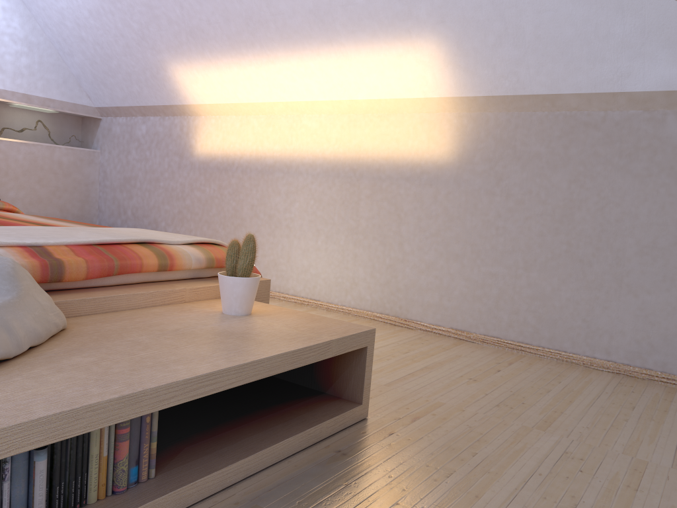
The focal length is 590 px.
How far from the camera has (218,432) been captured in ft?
5.26

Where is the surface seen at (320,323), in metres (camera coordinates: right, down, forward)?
(-0.06, 0.23, 1.93)

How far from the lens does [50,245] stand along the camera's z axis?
6.13 feet

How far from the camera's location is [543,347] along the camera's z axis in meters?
3.00

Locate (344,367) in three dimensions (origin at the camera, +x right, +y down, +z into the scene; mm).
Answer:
(21, 377, 1952)

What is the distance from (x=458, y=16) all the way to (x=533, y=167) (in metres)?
0.84

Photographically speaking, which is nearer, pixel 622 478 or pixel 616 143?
pixel 622 478

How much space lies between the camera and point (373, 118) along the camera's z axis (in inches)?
139

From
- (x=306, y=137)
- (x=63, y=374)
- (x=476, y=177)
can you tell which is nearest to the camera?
(x=63, y=374)

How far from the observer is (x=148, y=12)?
12.5 ft

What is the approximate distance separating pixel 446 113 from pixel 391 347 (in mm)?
1332

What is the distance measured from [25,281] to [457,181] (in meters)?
2.32

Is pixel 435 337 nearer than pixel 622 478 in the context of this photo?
No

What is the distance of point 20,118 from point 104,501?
4.44 m

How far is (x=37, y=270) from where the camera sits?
1.71 m

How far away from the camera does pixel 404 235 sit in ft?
11.2

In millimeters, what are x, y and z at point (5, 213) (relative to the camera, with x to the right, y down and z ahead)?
(-1683, -202, 2964)

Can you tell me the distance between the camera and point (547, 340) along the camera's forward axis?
9.79 feet

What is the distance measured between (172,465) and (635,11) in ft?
8.00

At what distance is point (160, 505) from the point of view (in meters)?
1.25

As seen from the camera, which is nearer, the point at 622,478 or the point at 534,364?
the point at 622,478

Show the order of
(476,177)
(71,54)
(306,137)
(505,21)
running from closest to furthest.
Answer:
(505,21) → (476,177) → (306,137) → (71,54)

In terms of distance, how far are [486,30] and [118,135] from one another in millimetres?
3313
